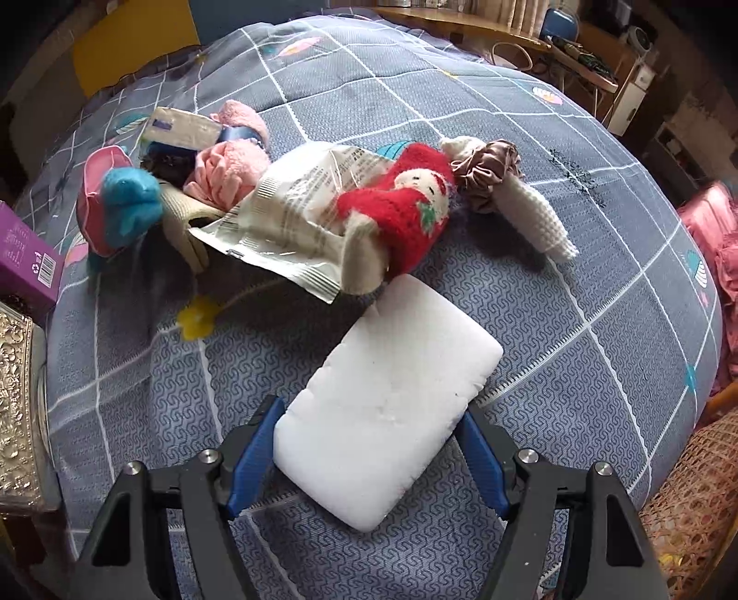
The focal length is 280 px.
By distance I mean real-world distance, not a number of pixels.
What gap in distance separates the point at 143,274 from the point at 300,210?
5.35 inches

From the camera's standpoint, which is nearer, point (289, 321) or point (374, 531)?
point (374, 531)

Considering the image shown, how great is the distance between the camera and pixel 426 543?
0.10 m

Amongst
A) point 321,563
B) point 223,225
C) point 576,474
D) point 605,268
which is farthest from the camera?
point 605,268

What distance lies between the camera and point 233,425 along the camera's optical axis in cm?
12.0

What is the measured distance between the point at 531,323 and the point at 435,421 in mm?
83

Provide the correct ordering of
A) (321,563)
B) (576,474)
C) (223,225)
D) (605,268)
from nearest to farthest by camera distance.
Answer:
1. (576,474)
2. (321,563)
3. (223,225)
4. (605,268)

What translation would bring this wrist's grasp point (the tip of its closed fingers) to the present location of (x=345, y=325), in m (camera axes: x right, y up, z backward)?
(-0.012, 0.035, -0.008)

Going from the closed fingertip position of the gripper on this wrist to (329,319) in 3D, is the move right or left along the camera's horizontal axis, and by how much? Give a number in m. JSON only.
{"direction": "left", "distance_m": 0.019}

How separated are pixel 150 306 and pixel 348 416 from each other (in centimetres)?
14.8

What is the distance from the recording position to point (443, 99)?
0.22 m

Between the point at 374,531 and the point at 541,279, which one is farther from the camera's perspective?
the point at 541,279

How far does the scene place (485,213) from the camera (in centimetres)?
16.2

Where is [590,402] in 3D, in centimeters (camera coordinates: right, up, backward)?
(12.4, -4.4, -11.6)

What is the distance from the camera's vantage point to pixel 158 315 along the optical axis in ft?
0.46

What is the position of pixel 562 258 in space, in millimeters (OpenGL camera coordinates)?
(118, 39, -139)

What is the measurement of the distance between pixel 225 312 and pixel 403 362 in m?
0.10

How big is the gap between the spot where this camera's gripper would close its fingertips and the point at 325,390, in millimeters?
34

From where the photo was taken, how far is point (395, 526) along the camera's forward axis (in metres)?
0.10

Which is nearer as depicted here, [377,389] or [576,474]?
[576,474]

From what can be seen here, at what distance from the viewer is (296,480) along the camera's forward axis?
3.72 inches

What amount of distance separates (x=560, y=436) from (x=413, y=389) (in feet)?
0.29

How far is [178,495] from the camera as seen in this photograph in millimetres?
56

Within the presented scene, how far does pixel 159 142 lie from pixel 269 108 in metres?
0.16

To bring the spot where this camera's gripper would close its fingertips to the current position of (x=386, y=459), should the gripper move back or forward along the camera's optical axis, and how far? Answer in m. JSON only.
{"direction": "back", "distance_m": 0.036}

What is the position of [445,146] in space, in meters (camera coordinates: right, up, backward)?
(0.050, 0.112, -0.150)

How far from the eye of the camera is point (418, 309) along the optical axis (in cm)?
10.9
